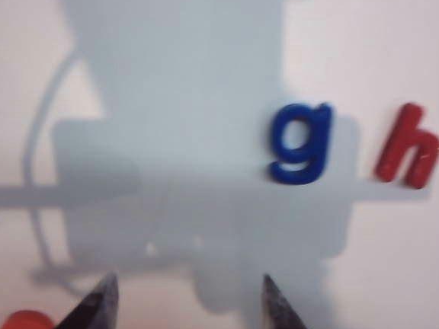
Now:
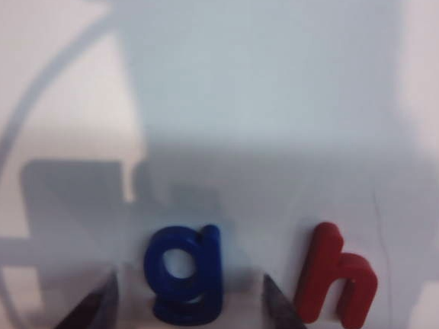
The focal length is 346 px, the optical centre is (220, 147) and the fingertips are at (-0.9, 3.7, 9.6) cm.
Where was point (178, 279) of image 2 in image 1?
[291, 149]
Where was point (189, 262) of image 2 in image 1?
[303, 134]
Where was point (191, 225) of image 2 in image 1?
[310, 102]
